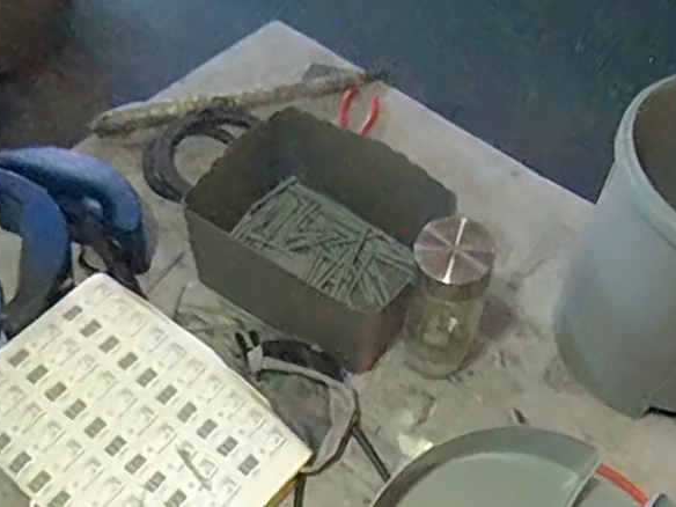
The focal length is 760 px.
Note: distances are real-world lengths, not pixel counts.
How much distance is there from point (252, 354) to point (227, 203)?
0.692ft

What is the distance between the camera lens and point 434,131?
0.97 meters

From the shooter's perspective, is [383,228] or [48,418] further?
[383,228]

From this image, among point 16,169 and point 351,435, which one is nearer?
point 351,435

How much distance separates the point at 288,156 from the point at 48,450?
1.232 feet

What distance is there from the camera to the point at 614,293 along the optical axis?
70.5 cm

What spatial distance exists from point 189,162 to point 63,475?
1.355 ft

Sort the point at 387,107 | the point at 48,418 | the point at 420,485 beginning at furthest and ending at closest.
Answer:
the point at 387,107, the point at 48,418, the point at 420,485

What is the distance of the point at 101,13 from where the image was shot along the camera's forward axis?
7.429 ft

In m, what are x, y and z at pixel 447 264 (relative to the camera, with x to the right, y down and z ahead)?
(0.090, 0.009, 0.621)

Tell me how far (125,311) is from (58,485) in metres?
0.17

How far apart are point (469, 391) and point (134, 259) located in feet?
1.23

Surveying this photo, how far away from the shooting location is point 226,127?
95.6 cm

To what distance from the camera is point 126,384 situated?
689 mm

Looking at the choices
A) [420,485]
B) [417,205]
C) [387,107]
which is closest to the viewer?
[420,485]

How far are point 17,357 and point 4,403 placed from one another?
43 millimetres

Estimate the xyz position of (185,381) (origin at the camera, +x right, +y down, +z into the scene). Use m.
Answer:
(-0.137, 0.116, 0.694)

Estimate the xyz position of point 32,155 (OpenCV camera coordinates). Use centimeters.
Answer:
(-31.5, -10.1, 80.3)

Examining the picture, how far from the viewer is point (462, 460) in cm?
44.8

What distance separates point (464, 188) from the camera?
89.8 cm

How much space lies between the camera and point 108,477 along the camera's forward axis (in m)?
0.65

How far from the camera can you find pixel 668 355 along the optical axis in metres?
0.71

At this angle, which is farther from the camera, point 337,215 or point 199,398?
point 337,215
